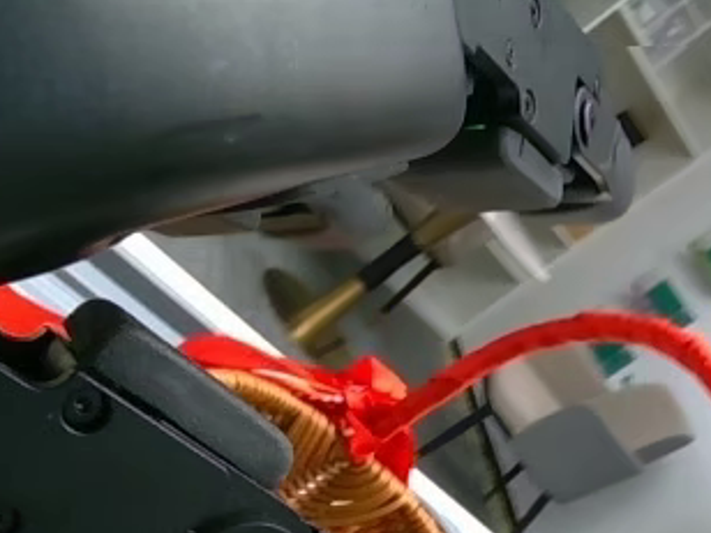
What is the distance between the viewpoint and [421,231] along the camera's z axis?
122.29 inches

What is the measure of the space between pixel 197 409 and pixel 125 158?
5.1 centimetres

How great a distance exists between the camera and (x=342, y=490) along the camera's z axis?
337mm

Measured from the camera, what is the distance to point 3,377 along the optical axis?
0.284ft

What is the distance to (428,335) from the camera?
13.289 feet

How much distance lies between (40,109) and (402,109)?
0.037 metres

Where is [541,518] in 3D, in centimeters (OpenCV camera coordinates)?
(69.0, 93.7, 328.9)

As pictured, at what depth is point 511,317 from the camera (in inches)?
159.27

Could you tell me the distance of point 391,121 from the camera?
8.7cm

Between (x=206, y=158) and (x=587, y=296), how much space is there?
389.2 cm

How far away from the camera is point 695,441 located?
3.040m

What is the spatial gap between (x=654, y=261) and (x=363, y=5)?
380.9 centimetres

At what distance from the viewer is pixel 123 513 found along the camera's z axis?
9.3cm

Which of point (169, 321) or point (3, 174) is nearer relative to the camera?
point (3, 174)

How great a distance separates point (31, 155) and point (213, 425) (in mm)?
58

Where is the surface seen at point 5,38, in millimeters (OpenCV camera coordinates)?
(-20, -13, 58)

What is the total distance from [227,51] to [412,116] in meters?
0.024

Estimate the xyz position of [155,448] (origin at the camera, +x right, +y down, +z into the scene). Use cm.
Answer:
(-2.0, 1.9, 9.5)

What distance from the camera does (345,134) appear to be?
3.22 inches
